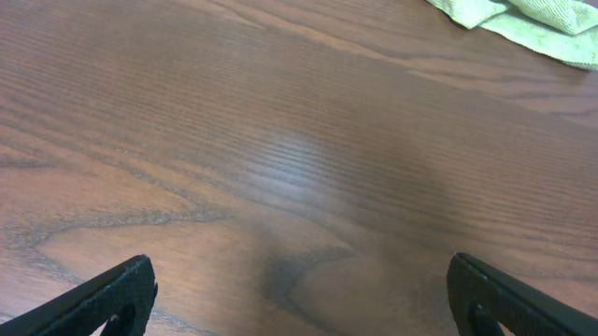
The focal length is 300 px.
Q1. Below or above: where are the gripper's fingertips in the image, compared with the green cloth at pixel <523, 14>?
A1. below

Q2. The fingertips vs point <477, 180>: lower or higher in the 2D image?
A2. lower

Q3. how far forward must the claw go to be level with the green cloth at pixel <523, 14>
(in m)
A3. 0.323

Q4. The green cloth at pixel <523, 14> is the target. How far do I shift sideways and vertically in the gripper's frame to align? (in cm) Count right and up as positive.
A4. [26.3, 8.8]

